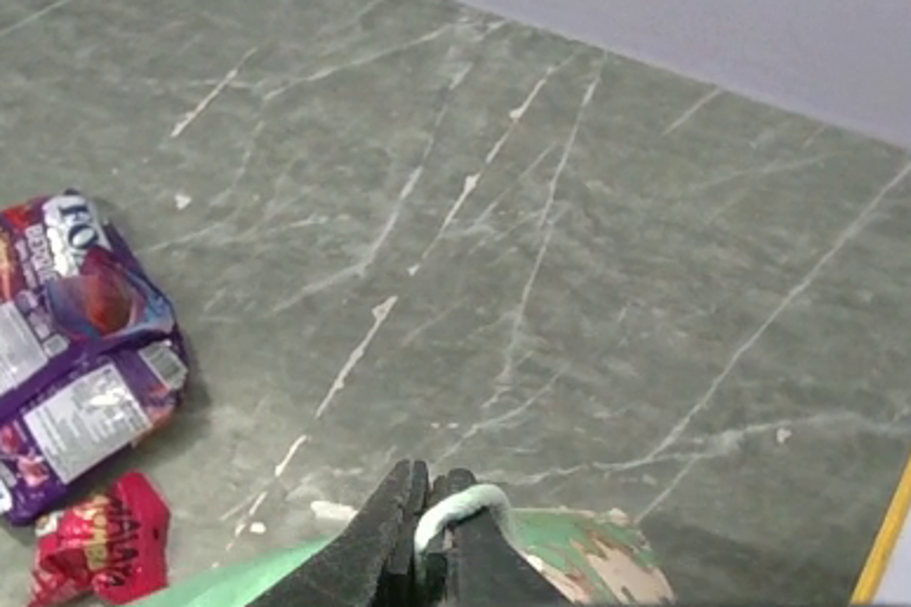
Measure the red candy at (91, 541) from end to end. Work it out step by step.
Physical size ≈ 6.7 cm
Edges: (39, 547), (165, 534)
Apparent size = √((165 - 39)² + (547 - 534)²) = 127 px
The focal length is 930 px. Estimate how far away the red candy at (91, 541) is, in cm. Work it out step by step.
Depth = focal length · physical size / apparent size = 930 · 6.7 / 127 = 49.1 cm
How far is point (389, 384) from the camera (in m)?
0.582
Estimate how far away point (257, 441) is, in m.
0.567
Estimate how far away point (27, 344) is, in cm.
55.8
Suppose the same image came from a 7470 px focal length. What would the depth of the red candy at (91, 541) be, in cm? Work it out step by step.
Depth = focal length · physical size / apparent size = 7470 · 6.7 / 127 = 394.1 cm
